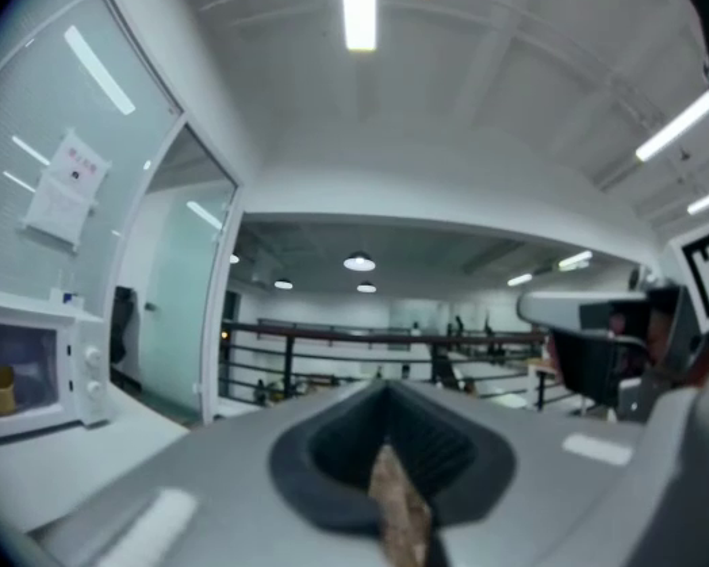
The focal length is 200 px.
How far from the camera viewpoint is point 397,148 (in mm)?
2110

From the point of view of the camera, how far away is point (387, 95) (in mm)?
1970

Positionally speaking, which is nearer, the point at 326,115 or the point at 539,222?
the point at 539,222

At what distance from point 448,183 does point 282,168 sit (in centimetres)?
190.5

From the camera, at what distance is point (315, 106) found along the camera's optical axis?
2.09 m

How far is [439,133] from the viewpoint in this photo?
2.13m

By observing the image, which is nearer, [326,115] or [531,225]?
[531,225]

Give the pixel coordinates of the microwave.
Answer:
(30,340)

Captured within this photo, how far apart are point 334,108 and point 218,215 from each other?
186.9 cm

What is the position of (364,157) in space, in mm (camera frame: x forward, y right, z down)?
(2108, 84, -1435)

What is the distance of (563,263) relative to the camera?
12.988ft

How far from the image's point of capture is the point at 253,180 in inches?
83.12

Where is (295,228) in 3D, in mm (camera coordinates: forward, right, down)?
(5072, -1510, -1398)

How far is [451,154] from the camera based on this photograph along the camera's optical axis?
2.05m

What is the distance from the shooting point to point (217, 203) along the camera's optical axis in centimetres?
178.8

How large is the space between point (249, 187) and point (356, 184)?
3.910ft

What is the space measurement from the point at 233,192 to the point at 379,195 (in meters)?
1.52
